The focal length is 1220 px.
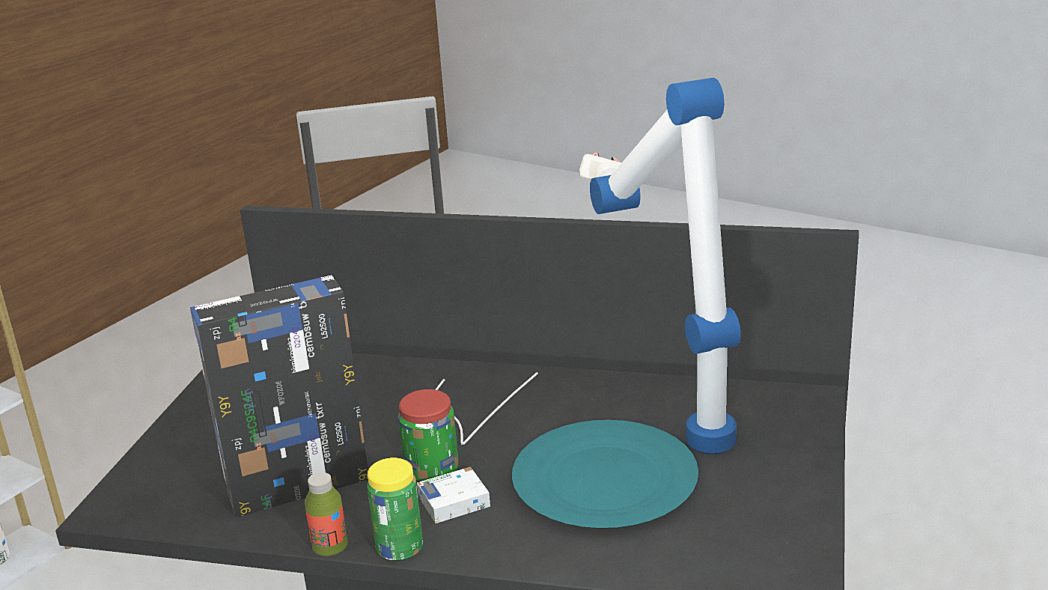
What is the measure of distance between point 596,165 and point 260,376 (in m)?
0.64

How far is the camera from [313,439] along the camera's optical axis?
1.71m

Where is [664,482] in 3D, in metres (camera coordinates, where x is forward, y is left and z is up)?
(1.711, -0.196, -0.263)

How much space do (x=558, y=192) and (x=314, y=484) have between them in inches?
147.19

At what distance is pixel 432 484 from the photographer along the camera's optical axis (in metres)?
1.71

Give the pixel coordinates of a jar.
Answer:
(394, 509)

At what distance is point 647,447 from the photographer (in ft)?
5.87

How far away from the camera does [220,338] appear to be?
1.59m

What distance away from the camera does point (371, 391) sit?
1.99 m

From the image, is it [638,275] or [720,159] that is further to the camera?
[720,159]

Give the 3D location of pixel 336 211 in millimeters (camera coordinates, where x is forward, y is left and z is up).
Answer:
(2190, 336, 150)

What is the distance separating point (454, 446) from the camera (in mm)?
1750

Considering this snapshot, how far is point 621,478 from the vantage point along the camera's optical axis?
5.674ft

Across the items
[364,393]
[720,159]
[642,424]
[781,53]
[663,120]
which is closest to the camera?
[663,120]

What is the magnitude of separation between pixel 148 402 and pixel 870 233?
270.5 centimetres

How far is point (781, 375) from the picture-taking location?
2.12 m

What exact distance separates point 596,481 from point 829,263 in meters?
0.58

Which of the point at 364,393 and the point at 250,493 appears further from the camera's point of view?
the point at 364,393

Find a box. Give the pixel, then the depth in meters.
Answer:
(281,391), 1.656 meters
